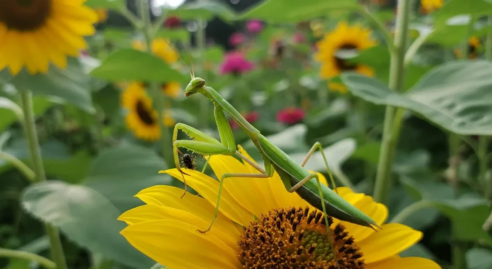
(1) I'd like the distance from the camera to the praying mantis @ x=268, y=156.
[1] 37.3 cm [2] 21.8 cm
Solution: [2] 21.8 cm
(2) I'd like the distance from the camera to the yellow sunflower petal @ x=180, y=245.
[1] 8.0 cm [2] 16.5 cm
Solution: [2] 16.5 cm
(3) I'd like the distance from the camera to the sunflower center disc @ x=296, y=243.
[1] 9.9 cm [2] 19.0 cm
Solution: [2] 19.0 cm
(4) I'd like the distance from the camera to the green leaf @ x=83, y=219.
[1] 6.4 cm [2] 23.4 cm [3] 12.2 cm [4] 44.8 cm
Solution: [2] 23.4 cm
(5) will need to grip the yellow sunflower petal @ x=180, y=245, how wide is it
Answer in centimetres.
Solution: 1.5 cm
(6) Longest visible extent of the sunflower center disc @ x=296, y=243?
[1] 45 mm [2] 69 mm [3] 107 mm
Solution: [1] 45 mm
